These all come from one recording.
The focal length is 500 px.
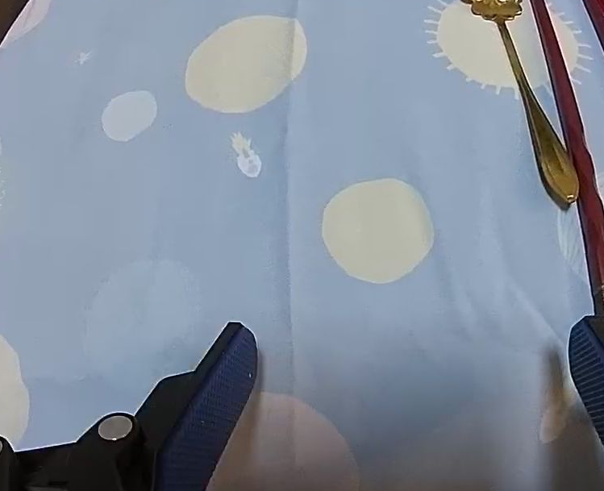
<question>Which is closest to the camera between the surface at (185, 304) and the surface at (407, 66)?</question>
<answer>surface at (185, 304)</answer>
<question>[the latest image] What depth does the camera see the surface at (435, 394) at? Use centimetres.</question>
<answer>12.7</answer>
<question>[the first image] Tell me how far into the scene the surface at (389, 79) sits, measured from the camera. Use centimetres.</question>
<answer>17.6</answer>
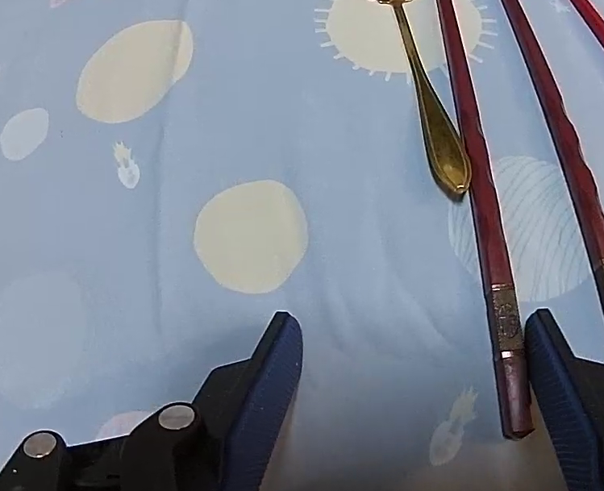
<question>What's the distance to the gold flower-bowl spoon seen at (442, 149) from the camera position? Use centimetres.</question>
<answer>14.4</answer>
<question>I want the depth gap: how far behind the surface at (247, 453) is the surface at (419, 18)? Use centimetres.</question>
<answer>8.8</answer>
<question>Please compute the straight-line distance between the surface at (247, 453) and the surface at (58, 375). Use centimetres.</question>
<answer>7.9</answer>
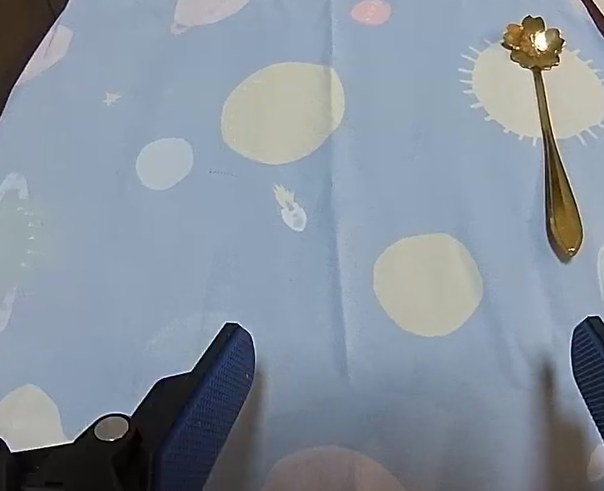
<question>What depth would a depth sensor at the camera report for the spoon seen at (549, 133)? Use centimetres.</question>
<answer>17.2</answer>
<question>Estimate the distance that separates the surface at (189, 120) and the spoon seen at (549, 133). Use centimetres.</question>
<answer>14.7</answer>
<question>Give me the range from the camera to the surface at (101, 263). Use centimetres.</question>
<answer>17.4</answer>
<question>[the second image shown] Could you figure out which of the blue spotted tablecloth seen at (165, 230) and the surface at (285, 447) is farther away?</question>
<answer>blue spotted tablecloth seen at (165, 230)</answer>
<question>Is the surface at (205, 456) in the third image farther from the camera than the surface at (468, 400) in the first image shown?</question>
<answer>no</answer>
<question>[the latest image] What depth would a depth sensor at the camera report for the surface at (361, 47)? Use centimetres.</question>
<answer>20.7</answer>
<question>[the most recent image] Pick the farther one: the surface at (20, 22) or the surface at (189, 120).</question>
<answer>surface at (20, 22)</answer>
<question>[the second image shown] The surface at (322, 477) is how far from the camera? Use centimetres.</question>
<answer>11.3</answer>
